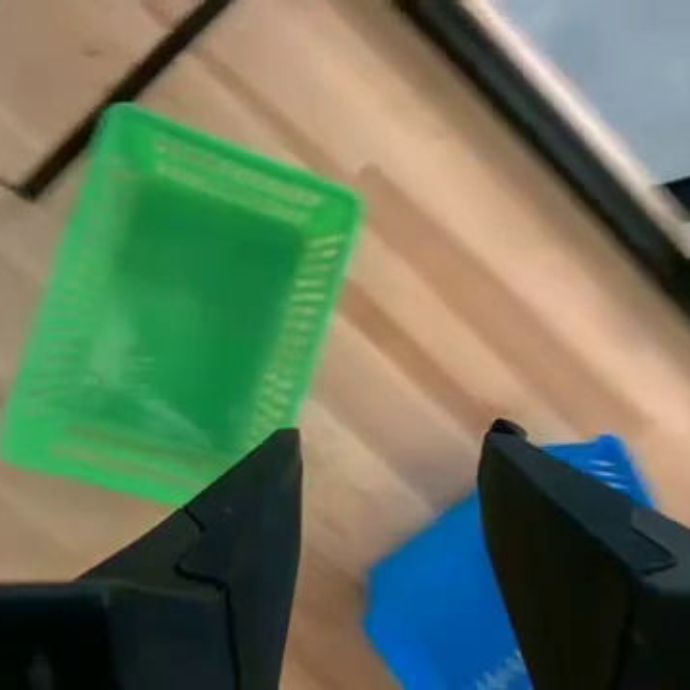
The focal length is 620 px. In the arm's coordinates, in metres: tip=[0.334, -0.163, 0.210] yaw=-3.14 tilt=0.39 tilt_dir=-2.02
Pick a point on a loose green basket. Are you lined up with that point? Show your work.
Loose green basket: pixel (181, 305)
Where the gripper would land: (285, 379)
Gap right in the image: about -0.053 m
Gap up in the image: about 0.037 m
Image right, in the arm's axes = (cos(yaw), sin(yaw)) = (cos(-3.14), sin(-3.14)) = (-1.000, -0.002)
Image up, in the arm's axes = (-sin(yaw), cos(yaw)) = (0.002, -1.000)
Move = gap right * image right + gap up * image up = -0.053 * (-1.000, -0.002) + 0.037 * (0.002, -1.000) = (0.053, -0.037) m
Target = tip + move = (0.334, -0.163) + (0.053, -0.037) = (0.387, -0.200) m
Length of the move = sqrt(0.053^2 + (-0.037)^2) = 0.065 m
Lined up (within 0.02 m)? 0.065 >= 0.02, so no
